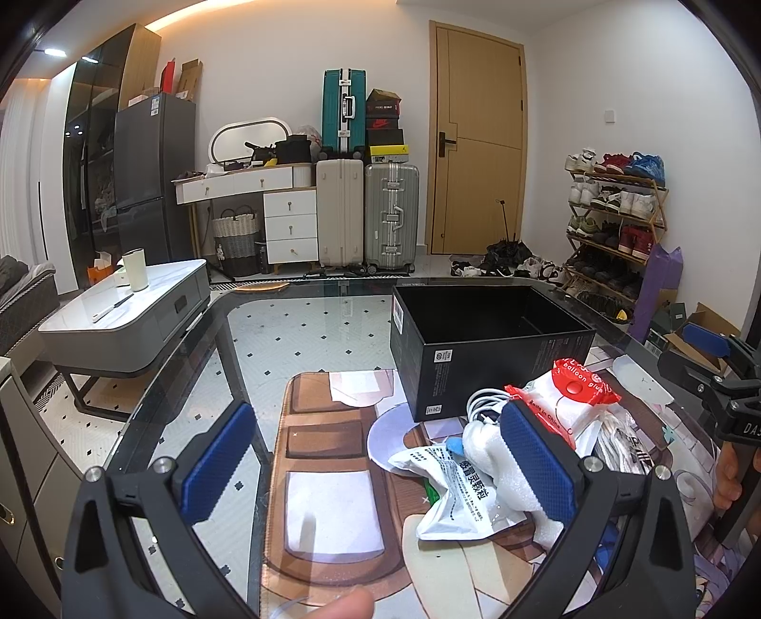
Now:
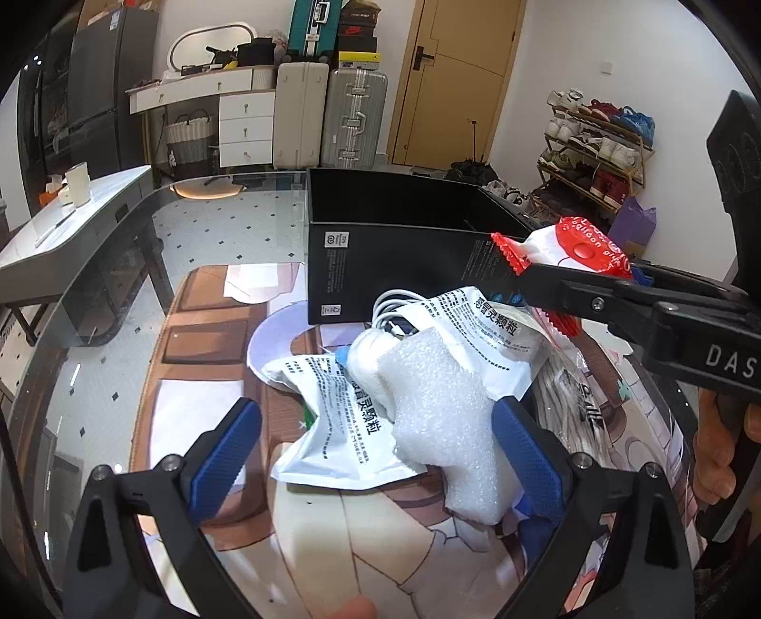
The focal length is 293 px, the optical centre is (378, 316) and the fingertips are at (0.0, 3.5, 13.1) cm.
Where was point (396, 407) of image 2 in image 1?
[500, 476]
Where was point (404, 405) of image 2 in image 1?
[505, 474]
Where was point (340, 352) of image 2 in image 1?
[450, 441]
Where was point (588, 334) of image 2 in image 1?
[634, 395]
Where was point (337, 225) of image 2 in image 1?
[444, 345]
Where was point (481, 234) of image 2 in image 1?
[547, 336]
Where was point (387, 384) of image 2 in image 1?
[495, 460]
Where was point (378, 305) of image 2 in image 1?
[471, 403]
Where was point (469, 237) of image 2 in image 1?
[538, 340]
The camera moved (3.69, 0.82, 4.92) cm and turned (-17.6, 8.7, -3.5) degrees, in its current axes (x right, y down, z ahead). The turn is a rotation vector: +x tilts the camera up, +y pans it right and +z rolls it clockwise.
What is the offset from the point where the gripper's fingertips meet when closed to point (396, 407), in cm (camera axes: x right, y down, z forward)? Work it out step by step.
Same point in image 1: (500, 476)
Lens distortion: too large to triangulate
Depth ≈ 12.0 cm
Right of the camera ≈ 0.7 cm
Down from the camera ≈ 3.9 cm
Offset = (right, down, depth) - fingertips = (0.7, 3.9, 12.0) - (0.0, 3.5, 13.1) = (0.7, 0.4, -1.1) cm
Between the fingers? yes
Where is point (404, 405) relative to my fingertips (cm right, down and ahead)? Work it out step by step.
Same point in image 1: (505, 474)
Lens distortion: too large to triangulate
Depth ≈ 11.4 cm
Right of the camera = (x - centre x) * depth / focal length = (404 - 378) * 11.4 / 293 = 1.0 cm
Down from the camera = (y - centre y) * depth / focal length = (405 - 316) * 11.4 / 293 = 3.5 cm
Offset = (right, down, depth) - fingertips = (1.0, 3.5, 11.4) - (0.0, 3.5, 13.1) = (1.0, 0.0, -1.7) cm
Between the fingers? yes
